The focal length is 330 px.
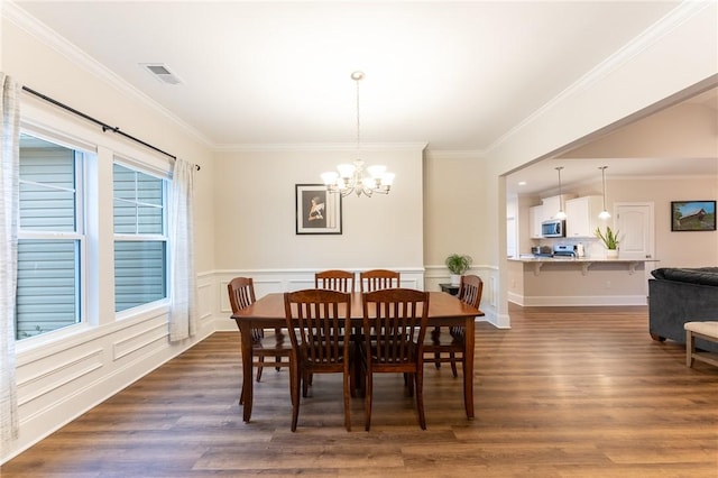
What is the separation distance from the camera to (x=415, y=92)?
3.03m

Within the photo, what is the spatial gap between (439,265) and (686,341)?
9.36 ft

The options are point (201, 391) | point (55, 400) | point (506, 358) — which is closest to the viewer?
point (55, 400)

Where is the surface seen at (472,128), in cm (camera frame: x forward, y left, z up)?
(405, -142, 138)

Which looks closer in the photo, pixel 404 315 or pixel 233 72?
pixel 404 315

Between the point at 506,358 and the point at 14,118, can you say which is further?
the point at 506,358

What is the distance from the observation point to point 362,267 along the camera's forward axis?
4.77m

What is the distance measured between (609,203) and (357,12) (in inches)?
272

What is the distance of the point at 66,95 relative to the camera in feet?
7.68

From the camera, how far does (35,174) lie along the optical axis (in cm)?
229

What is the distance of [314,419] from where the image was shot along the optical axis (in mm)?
2359

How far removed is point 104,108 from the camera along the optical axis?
2.70 metres

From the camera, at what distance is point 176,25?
2084mm

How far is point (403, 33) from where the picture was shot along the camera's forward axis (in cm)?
216

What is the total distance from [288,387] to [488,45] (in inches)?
124

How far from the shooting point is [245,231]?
4.76 metres

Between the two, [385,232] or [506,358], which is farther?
[385,232]

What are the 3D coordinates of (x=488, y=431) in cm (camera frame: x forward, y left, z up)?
(218, -87, -129)

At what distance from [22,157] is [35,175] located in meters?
0.15

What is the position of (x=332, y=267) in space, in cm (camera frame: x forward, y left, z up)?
(477, 39, -42)

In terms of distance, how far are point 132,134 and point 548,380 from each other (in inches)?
174

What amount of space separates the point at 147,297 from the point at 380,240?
2946 millimetres

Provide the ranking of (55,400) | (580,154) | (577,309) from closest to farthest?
1. (55,400)
2. (580,154)
3. (577,309)
